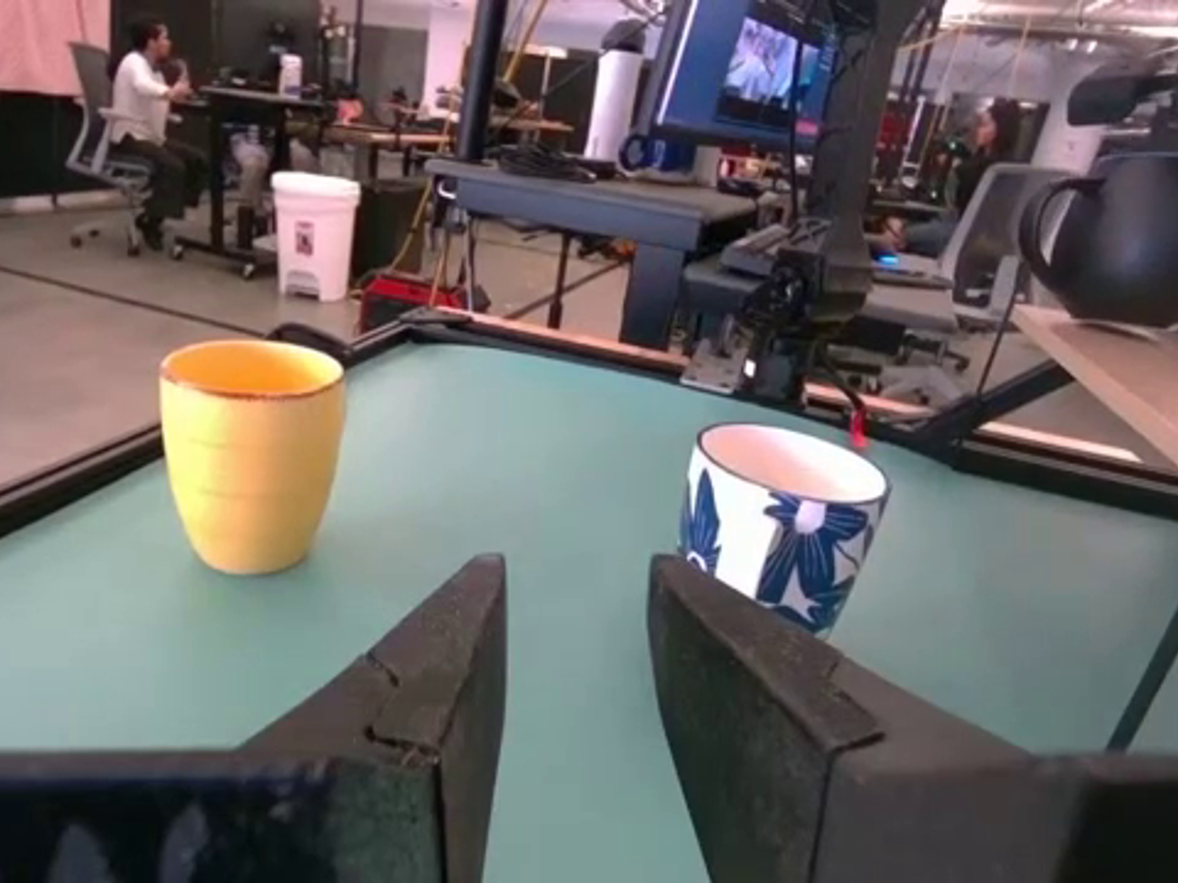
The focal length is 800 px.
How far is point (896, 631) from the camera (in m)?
0.439
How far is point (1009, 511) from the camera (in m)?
0.613
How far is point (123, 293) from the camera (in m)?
3.549
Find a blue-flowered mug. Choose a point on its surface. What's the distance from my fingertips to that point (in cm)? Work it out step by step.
Where the fingertips would meet: at (581, 588), depth ~ 11.0 cm
Blue-flowered mug: at (784, 521), depth ~ 31.1 cm
Forward = object depth - fingertip depth = 31.1 - 11.0 = 20.1 cm
Right of the fingertips ~ 9.8 cm
Down from the fingertips ~ 0.9 cm
Straight-line distance = sqrt(forward**2 + right**2 + down**2) = sqrt(20.1**2 + 9.8**2 + 0.9**2) = 22.4 cm
